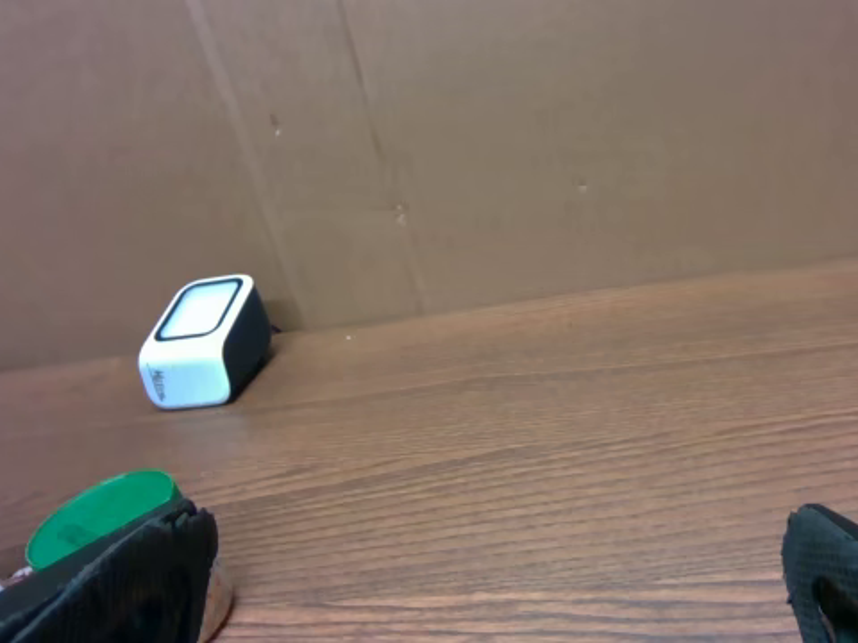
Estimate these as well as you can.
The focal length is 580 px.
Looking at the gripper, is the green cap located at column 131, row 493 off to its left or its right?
left
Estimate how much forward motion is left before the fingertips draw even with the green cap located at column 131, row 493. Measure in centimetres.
around 16.1 cm
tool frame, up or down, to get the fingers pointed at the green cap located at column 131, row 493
down
